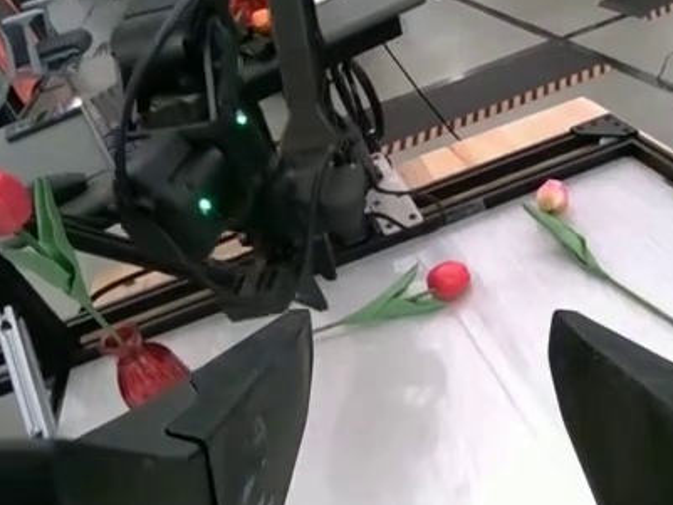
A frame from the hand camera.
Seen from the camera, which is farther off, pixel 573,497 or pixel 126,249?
Pixel 126,249
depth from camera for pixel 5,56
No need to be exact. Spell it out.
Three thousand nine hundred sixty-one millimetres
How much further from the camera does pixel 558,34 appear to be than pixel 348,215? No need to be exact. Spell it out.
Two thousand seven hundred eighty-five millimetres
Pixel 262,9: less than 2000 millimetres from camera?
Yes
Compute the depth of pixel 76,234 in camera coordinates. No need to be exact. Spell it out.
Five hundred seventy-seven millimetres
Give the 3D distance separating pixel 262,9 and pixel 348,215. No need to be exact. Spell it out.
Five hundred one millimetres
